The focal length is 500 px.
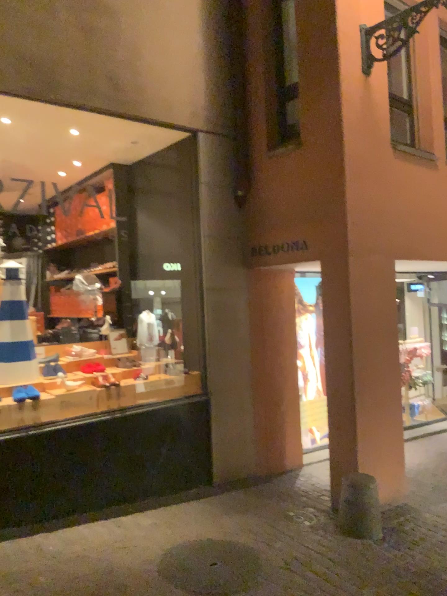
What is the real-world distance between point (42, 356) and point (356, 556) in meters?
2.98

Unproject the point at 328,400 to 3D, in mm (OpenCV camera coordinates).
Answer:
(894, 921, 4238)

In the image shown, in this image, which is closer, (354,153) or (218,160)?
(354,153)

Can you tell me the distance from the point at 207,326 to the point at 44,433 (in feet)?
5.73

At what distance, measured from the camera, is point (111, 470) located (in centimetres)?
414

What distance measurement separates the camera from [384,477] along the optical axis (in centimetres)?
437

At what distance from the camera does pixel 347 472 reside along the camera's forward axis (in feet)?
13.8

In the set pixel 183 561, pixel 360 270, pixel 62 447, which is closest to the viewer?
pixel 183 561

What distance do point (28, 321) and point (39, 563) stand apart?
2.08m

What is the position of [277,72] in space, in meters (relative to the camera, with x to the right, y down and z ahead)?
(0.50, -2.03, 4.64)

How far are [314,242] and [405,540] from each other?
239 centimetres

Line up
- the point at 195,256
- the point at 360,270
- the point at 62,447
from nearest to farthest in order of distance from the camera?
1. the point at 62,447
2. the point at 360,270
3. the point at 195,256

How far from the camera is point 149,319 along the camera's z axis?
4.98 m

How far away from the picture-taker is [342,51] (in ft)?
13.9

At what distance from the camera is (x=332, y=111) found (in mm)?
4148

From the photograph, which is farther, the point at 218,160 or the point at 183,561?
the point at 218,160

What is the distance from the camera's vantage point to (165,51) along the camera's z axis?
4539 millimetres

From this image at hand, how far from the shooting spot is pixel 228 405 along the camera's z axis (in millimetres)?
4867

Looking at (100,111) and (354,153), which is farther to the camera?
(354,153)

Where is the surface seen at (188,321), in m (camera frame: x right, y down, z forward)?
(-0.32, 0.28, 4.73)

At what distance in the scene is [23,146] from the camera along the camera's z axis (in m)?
4.79

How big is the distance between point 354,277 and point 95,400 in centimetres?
241

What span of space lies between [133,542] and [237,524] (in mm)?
806
